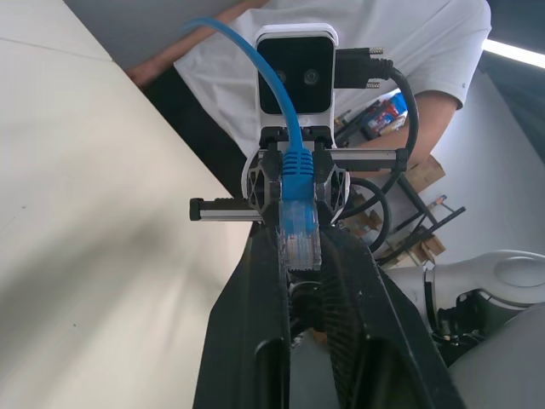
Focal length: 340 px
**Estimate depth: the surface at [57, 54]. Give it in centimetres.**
44.9 centimetres

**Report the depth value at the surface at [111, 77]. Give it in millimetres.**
588 millimetres

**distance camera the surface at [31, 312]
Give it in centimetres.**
21.5 centimetres

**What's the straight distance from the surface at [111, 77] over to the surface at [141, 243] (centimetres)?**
38.1 centimetres

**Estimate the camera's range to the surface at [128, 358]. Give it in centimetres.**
25.7 centimetres

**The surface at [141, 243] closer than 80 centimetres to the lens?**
Yes

